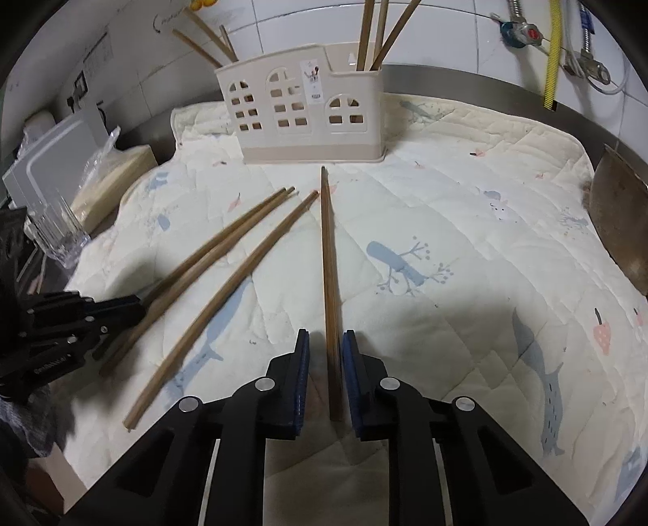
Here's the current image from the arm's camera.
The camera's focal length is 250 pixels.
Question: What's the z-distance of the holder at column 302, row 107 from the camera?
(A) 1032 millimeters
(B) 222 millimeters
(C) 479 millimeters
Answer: B

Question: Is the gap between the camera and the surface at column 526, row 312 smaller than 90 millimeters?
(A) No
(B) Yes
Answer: A

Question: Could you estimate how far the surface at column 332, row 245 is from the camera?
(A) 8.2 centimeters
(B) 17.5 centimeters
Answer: B

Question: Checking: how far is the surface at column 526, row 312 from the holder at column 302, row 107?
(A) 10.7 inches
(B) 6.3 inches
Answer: A

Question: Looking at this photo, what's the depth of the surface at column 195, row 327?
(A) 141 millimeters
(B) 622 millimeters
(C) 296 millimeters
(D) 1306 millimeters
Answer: A

